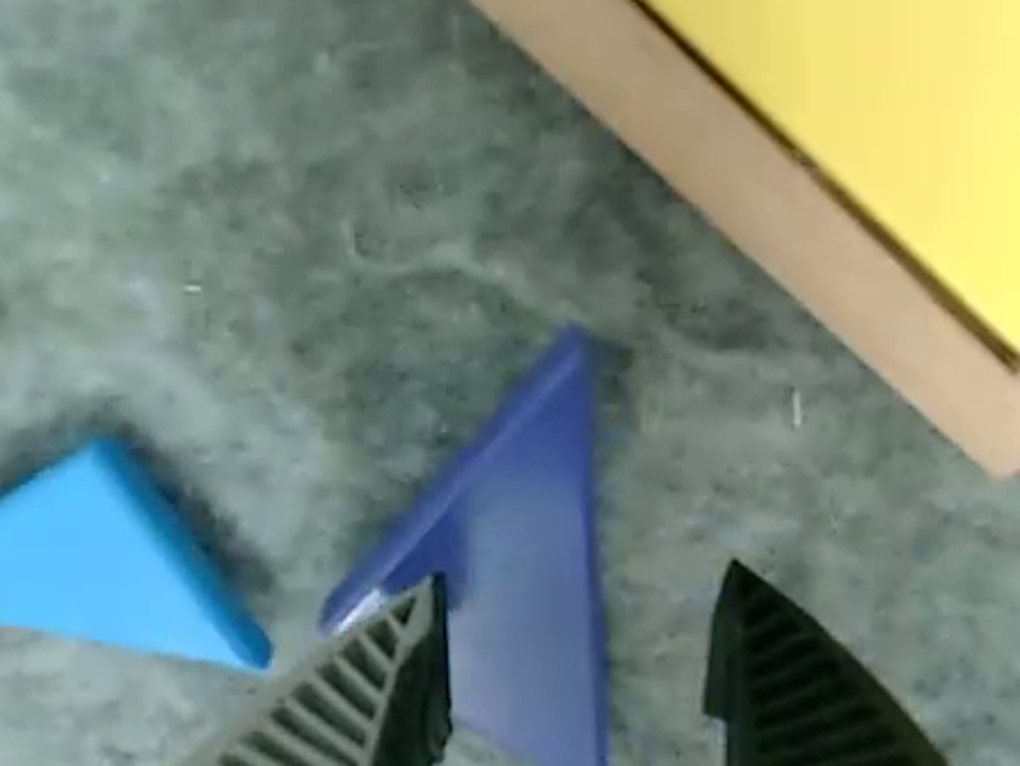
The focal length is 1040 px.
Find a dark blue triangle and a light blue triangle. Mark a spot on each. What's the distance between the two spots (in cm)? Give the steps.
Dark blue triangle: at (513, 579), depth ~ 13.0 cm
Light blue triangle: at (72, 575), depth ~ 12.6 cm
Offset in the image plane ~ 5.3 cm
Depth offset = 13.0 - 12.6 = 0.4 cm
Straight-line distance = sqrt(offset in the image plane**2 + depth offset**2) = sqrt(5.3**2 + 0.4**2) = 5.3 cm
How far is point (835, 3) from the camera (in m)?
0.097
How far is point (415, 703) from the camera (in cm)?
10.8
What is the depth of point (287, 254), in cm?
11.7
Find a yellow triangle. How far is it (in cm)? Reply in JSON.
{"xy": [883, 88], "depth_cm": 10.1}
